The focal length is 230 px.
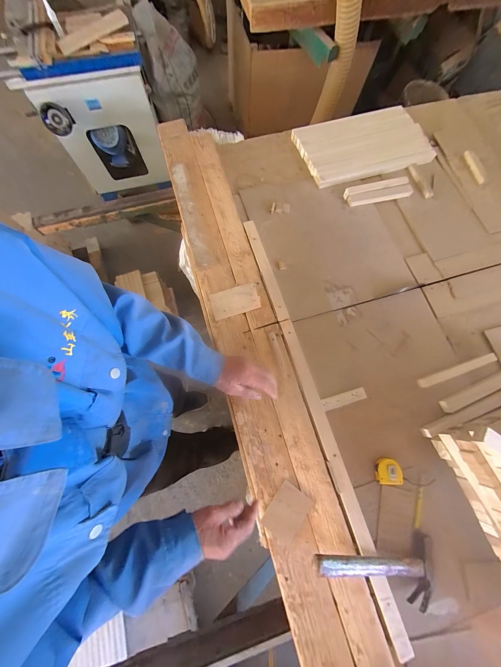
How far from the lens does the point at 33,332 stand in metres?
0.234

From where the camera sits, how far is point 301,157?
0.830 m

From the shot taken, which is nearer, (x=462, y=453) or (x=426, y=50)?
(x=462, y=453)

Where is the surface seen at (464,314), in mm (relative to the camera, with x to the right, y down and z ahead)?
(626, -57, 676)

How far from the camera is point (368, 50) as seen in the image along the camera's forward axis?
4.392ft

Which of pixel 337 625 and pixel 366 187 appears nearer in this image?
pixel 337 625

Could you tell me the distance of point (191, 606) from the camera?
95.6 cm

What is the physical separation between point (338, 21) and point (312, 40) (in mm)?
135

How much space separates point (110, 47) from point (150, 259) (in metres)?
0.944

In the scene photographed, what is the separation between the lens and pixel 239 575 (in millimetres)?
1068

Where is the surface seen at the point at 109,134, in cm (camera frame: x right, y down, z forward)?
(-70.9, -100.5, 116.4)

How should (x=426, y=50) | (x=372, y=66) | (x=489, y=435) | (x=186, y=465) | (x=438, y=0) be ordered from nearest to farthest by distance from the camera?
1. (x=489, y=435)
2. (x=186, y=465)
3. (x=438, y=0)
4. (x=426, y=50)
5. (x=372, y=66)

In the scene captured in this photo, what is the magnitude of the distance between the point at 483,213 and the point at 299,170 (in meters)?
0.622

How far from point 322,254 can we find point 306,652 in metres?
0.913

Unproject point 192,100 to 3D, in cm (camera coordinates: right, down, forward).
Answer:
(-35.3, -140.9, 139.2)

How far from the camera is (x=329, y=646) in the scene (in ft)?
1.436

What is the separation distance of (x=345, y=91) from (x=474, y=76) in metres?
0.734

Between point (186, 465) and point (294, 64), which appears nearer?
point (186, 465)

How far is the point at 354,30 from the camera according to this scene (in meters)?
1.130

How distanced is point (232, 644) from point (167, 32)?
7.972 feet

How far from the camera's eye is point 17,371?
17.1 centimetres

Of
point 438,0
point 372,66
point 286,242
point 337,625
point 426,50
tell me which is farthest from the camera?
point 372,66

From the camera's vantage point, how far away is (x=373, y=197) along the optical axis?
0.768 m
